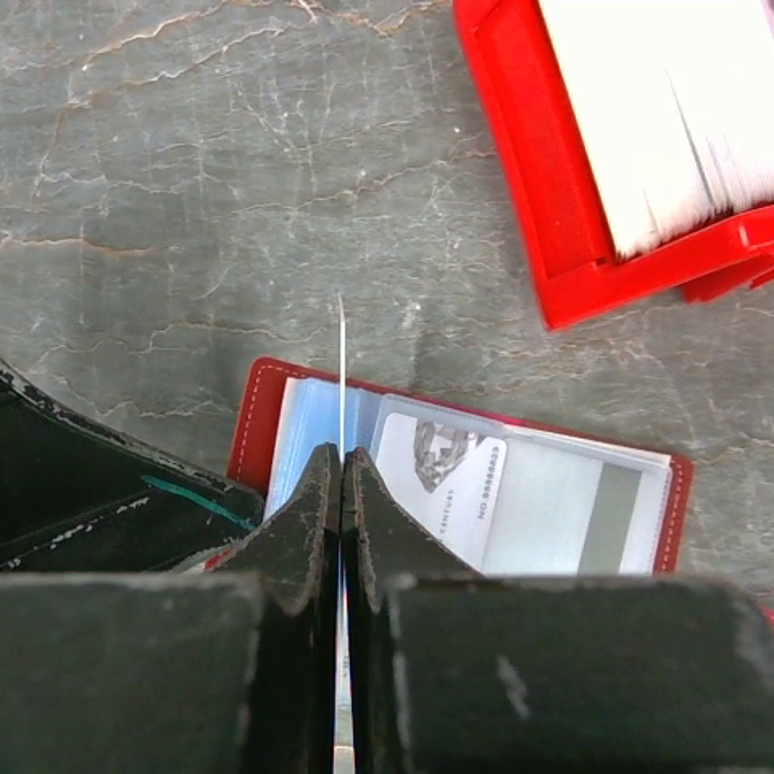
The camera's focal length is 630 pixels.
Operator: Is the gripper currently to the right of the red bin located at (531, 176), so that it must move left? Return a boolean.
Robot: false
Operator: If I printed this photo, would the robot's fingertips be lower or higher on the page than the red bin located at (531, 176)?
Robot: lower
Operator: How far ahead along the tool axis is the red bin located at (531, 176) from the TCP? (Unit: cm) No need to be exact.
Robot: 10
